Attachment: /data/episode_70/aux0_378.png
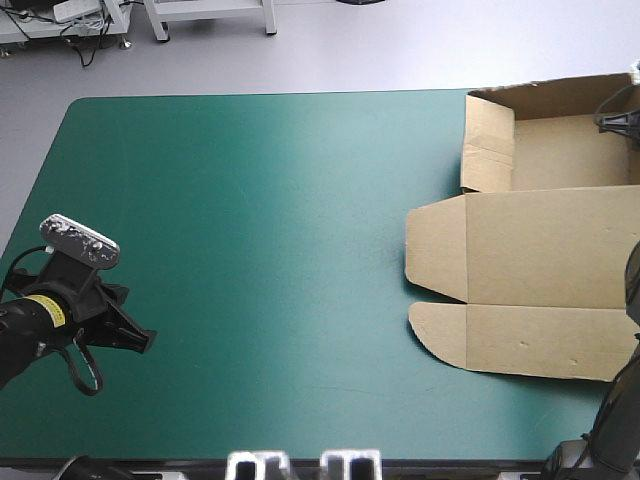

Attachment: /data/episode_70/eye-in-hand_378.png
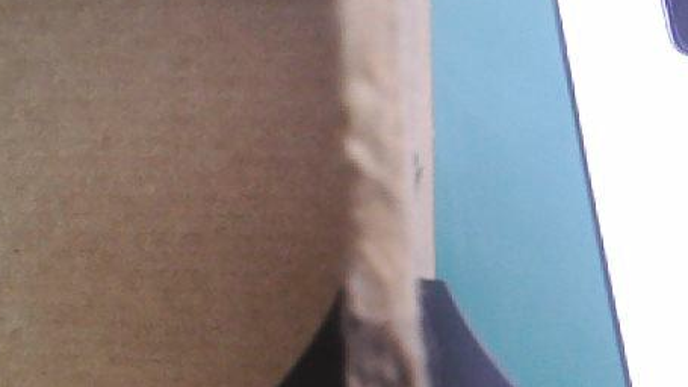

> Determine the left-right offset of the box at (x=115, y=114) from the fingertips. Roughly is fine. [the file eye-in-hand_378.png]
Left: 6 cm.
